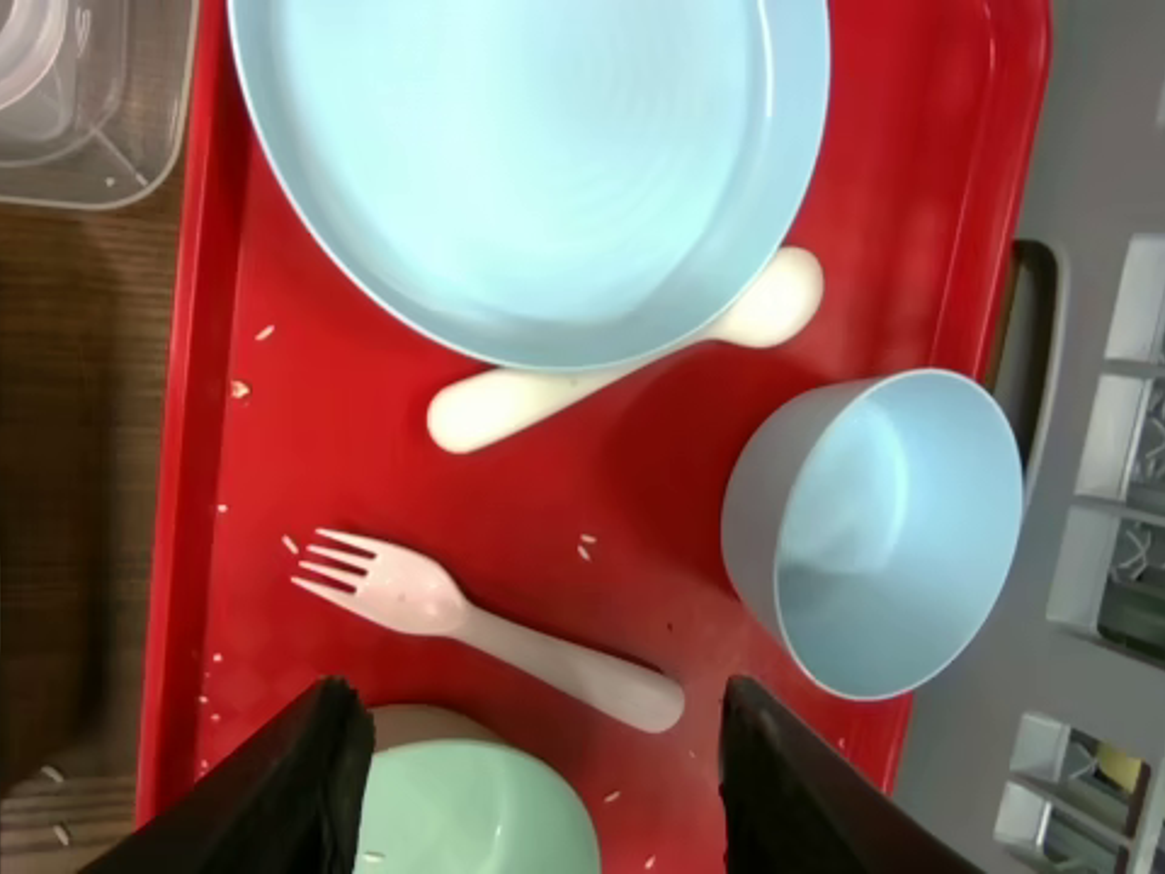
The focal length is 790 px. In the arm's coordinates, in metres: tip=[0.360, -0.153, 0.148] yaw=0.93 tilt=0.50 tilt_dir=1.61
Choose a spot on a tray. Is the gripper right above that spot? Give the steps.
Tray: at (207, 610)
Going straight down, the gripper lands at: (339, 477)
Gap right in the image: about -0.039 m
Gap up in the image: about -0.036 m
Image right, in the arm's axes = (cos(yaw), sin(yaw)) = (cos(0.93), sin(0.93)) = (0.598, 0.802)
Image up, in the arm's axes = (-sin(yaw), cos(yaw)) = (-0.802, 0.598)
Move = gap right * image right + gap up * image up = -0.039 * (0.598, 0.802) + (-0.036) * (-0.802, 0.598) = (0.006, -0.053) m
Goal = tip + move = (0.360, -0.153) + (0.006, -0.053) = (0.366, -0.206) m
Length of the move = sqrt(0.006^2 + (-0.053)^2) = 0.053 m
Lined up (within 0.02 m)? 0.053 >= 0.02, so no
